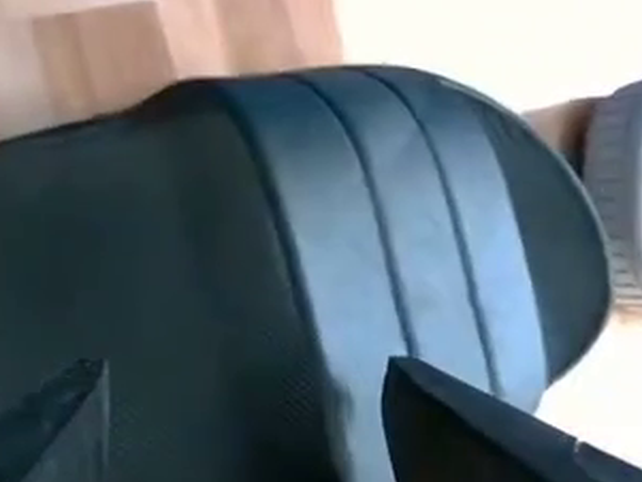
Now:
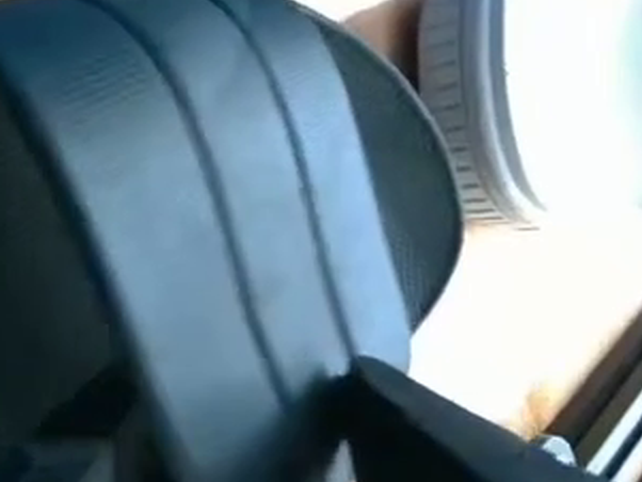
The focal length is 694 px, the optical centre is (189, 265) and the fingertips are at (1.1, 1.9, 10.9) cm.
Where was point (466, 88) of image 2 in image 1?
[626, 182]
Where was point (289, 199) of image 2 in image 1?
[443, 239]
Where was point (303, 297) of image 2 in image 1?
[453, 320]
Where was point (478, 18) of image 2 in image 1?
out of view
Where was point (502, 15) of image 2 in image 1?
out of view
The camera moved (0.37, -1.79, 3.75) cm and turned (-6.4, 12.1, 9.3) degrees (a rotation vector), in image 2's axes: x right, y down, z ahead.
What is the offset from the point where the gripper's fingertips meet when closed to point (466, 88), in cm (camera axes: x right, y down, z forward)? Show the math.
Match in image 1: (626, 182)
Lens distortion: small, but the parallax is too slight for a reliable depth
Estimated depth ~ 18.7 cm
Right of the camera = (x - centre x) * depth / focal length = (466 - 189) * 18.7 / 694 = 7.5 cm
Down from the camera = (y - centre y) * depth / focal length = (88 - 265) * 18.7 / 694 = -4.8 cm
From the fingertips = (right, down, depth) - fingertips = (7.5, -4.8, 18.7) - (1.1, 1.9, 10.9) = (6.4, -6.7, 7.8) cm
Would closing now pinch that exact spot? no
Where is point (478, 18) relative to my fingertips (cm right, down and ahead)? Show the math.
Match in image 1: out of view, so can't triangulate
Estimated depth ~ 18.4 cm
Right of the camera = (x - centre x) * depth / focal length = (478 - 189) * 18.4 / 694 = 7.7 cm
Down from the camera = (y - centre y) * depth / focal length = (18 - 265) * 18.4 / 694 = -6.5 cm
From the fingertips = (right, down, depth) - fingertips = (7.7, -6.5, 18.4) - (1.1, 1.9, 10.9) = (6.6, -8.4, 7.5) cm
Would closing now pinch that exact spot? no
